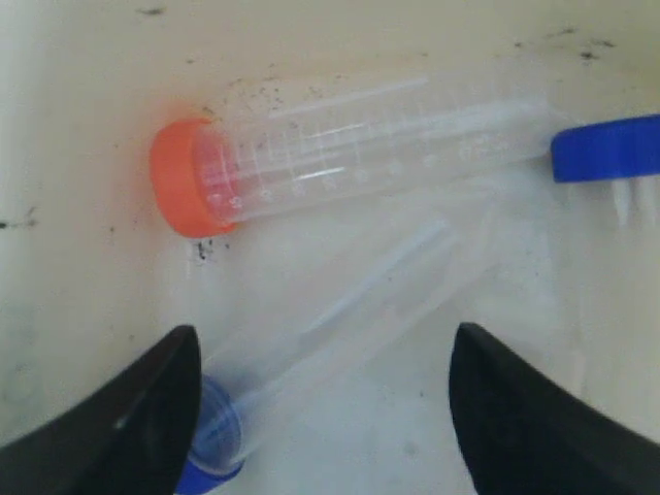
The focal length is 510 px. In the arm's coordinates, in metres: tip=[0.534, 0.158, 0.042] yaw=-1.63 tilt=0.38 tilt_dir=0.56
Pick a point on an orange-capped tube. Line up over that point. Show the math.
Orange-capped tube: pixel (351, 155)
Going straight down, the gripper lands at: (353, 321)
Offset right in the picture ~ -0.001 m
Offset up in the picture ~ 0.052 m
Picture right, in the arm's axes = (cos(yaw), sin(yaw)) = (cos(-1.63), sin(-1.63)) = (-0.059, -0.998)
Picture up, in the arm's axes = (-sin(yaw), cos(yaw)) = (0.998, -0.059)
Move = offset right * picture right + offset up * picture up = -0.001 * (-0.059, -0.998) + 0.052 * (0.998, -0.059) = (0.052, -0.002) m
Goal = tip + move = (0.534, 0.158) + (0.052, -0.002) = (0.586, 0.156) m
Distance to move = sqrt(0.052**2 + (-0.002)**2) = 0.052 m
Lined up to begin with (within 0.02 m)? 0.052 >= 0.02, so no
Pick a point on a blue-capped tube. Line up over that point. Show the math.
Blue-capped tube: pixel (340, 310)
Going straight down, the gripper lands at: (353, 321)
Offset right in the picture ~ -0.004 m
Offset up in the picture ~ 0.004 m
Picture right, in the arm's axes = (cos(yaw), sin(yaw)) = (cos(-1.63), sin(-1.63)) = (-0.059, -0.998)
Picture up, in the arm's axes = (-sin(yaw), cos(yaw)) = (0.998, -0.059)
Move = offset right * picture right + offset up * picture up = -0.004 * (-0.059, -0.998) + 0.004 * (0.998, -0.059) = (0.004, 0.004) m
Goal = tip + move = (0.534, 0.158) + (0.004, 0.004) = (0.538, 0.162) m
Distance to move = sqrt(0.004**2 + 0.004**2) = 0.006 m
Lined up to begin with (within 0.02 m)? 0.006 < 0.02, so yes
